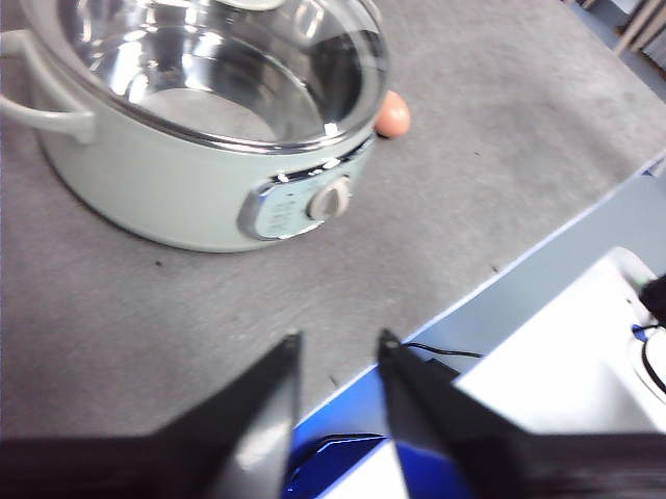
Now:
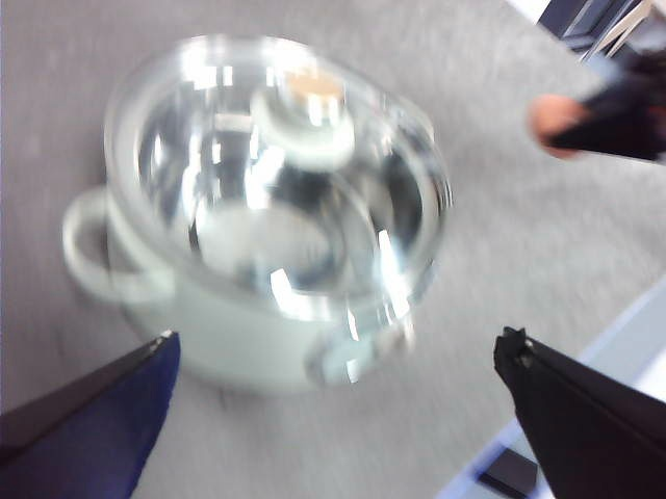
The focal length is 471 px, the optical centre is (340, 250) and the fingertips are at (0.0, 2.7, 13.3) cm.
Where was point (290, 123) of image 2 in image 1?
out of view
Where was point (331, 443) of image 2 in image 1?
[267, 304]
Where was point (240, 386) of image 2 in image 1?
[174, 238]
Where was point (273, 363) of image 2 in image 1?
[204, 209]
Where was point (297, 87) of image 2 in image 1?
out of view
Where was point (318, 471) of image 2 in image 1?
[250, 323]
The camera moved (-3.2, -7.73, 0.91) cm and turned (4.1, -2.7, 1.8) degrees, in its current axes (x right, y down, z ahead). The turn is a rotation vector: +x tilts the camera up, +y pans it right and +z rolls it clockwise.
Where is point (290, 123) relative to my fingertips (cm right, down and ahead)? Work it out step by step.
In image 1: out of view, so can't triangulate
Estimated depth ~ 28.5 cm
Right of the camera = (x - centre x) * depth / focal length = (290 - 340) * 28.5 / 471 = -3.0 cm
Down from the camera = (y - centre y) * depth / focal length = (123 - 250) * 28.5 / 471 = -7.7 cm
Offset = (right, down, depth) - fingertips = (-3.0, -7.7, 28.5) - (0.0, 2.7, 13.3) = (-3.0, -10.4, 15.2) cm
If I closed now, would that point be between the fingertips? no
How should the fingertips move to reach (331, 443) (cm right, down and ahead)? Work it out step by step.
In image 1: (267, 304)
Lens distortion: small
Corrected for the turn = (267, 304) rotated by (-4.1, 2.7, -1.8) degrees = (291, 340)
Shift in y = 340 - 443 = -103 px
Pixels from centre = 340 - 250 = 90 px
Depth = (focal length * move down - pixels from centre * move ahead) / shift = (471 * (-7.73) - 90 * 0.91) / (-103) = (-3640.83 - 81.9) / (-103) = -3722.73 / (-103) = 36.1 cm
Right of the camera = (x - centre x) * depth / focal length = (331 - 340) * 36.1 / 471 = -0.7 cm
Down from the camera = (y - centre y) * depth / focal length = (443 - 250) * 36.1 / 471 = 14.8 cm
Offset = (right, down, depth) - fingertips = (-0.7, 14.8, 36.1) - (0.0, 2.7, 13.3) = (-0.7, 12.1, 22.8) cm
If I closed now, would that point be between the fingertips? no
